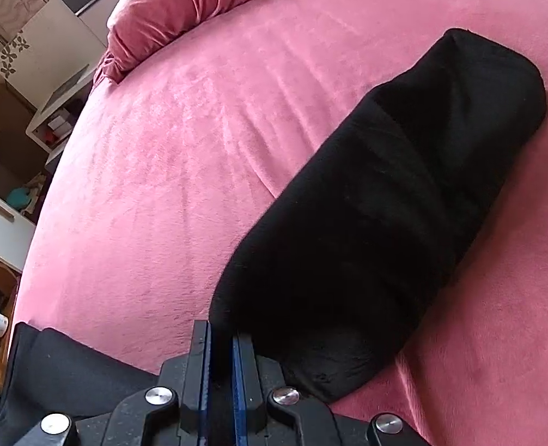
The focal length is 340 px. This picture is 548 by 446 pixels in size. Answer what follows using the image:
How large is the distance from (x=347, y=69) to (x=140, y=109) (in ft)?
1.291

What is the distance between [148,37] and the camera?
0.731 meters

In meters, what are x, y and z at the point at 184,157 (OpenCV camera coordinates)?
(-0.112, -0.085, 0.412)

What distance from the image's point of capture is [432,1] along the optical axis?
0.412 meters

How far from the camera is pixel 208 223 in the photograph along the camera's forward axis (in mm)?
328

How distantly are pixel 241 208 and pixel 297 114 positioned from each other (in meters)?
0.133

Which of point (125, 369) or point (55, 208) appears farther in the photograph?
point (55, 208)

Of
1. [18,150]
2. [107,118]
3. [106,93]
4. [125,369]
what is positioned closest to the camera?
[125,369]

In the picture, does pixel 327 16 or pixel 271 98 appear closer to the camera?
pixel 271 98

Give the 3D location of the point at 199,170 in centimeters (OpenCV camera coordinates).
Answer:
(-8.6, -6.2, 38.2)

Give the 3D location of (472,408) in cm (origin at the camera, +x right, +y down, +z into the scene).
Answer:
(12.8, 10.8, 15.7)

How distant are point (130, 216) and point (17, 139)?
179.3 cm

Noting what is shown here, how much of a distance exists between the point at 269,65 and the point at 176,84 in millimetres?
204

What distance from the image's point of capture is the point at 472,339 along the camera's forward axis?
18.0cm

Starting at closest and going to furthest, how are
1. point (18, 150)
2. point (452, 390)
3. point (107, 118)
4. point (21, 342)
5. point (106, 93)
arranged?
point (452, 390), point (21, 342), point (107, 118), point (106, 93), point (18, 150)

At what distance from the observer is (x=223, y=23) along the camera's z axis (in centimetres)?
67.0

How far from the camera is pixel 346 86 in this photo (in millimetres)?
362

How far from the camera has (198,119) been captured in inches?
17.82

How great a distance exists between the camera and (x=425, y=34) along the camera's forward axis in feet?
1.205

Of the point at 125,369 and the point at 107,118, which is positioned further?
the point at 107,118

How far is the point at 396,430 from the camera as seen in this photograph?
0.065 m

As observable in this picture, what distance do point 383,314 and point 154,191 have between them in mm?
319

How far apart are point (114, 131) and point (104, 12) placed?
1095 mm
